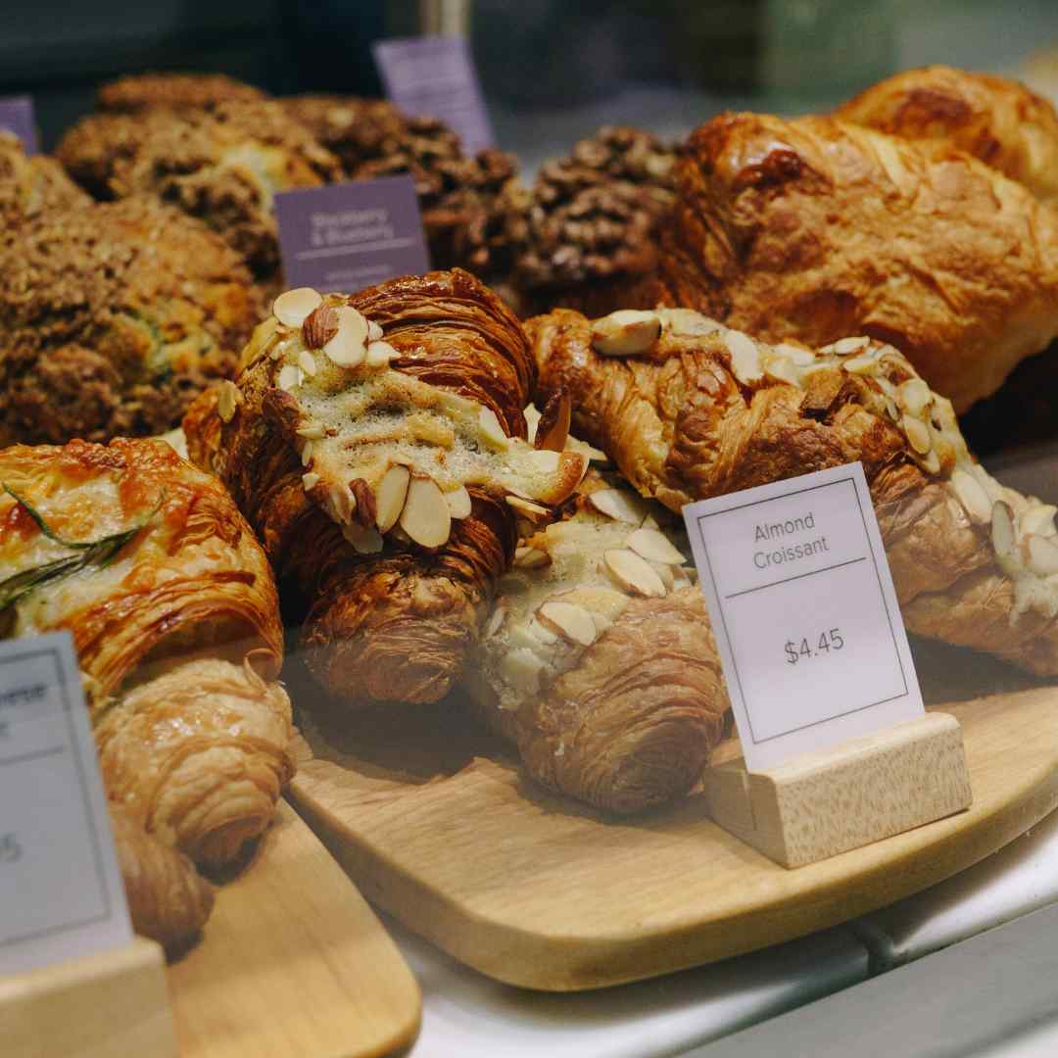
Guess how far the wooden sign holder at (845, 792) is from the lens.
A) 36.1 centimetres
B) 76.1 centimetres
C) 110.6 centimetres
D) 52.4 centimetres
D
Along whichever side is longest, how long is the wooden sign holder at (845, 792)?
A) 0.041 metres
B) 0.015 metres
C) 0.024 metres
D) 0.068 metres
D
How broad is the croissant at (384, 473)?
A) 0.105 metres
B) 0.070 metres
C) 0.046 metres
A
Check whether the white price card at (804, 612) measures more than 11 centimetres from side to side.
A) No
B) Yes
A
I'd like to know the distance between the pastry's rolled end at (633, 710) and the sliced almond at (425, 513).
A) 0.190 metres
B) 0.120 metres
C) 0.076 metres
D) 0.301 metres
C
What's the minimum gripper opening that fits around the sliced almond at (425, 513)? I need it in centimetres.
1.3 centimetres
